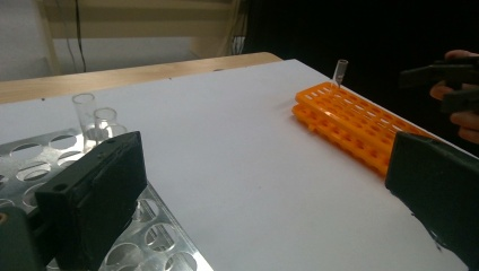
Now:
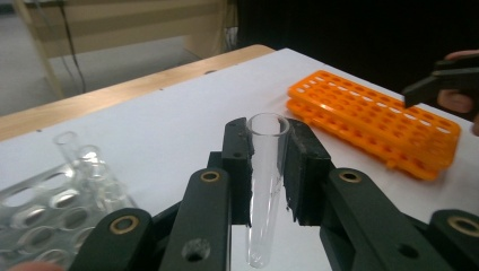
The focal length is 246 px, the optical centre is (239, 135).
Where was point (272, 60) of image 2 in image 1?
[281, 68]
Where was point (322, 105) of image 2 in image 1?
[329, 113]
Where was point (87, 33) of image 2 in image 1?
[96, 19]
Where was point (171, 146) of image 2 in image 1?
[175, 132]
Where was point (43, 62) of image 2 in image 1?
[46, 42]
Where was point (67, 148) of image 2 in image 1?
[82, 109]
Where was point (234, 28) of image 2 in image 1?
[241, 38]
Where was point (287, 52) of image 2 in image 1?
[295, 63]
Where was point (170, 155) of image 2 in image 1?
[174, 140]
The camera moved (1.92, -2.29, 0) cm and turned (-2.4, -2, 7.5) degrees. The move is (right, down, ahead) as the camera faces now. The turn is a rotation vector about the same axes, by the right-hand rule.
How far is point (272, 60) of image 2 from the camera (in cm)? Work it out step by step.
Same point in image 1: (281, 68)
Lens distortion: small
Corrected for the turn = (281, 68) rotated by (2.4, 2, -7.5) degrees = (280, 51)
Parallax in y = 51 - 60 = -9 px, too small to triangulate
Estimated depth ≈ 61.4 cm
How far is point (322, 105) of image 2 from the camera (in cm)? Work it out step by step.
Same point in image 1: (329, 113)
Lens distortion: small
Corrected for the turn = (329, 113) rotated by (2.4, 2, -7.5) degrees = (335, 90)
Parallax in y = 90 - 105 = -15 px
Pixels from centre = 90 - 135 = -45 px
Depth = (focal length * move down - pixels from centre * move ahead) / parallax = (246 * (-2.29) - (-45) * 0) / (-15) = (-563.34 - 0) / (-15) = -563.34 / (-15) = 37.6 cm
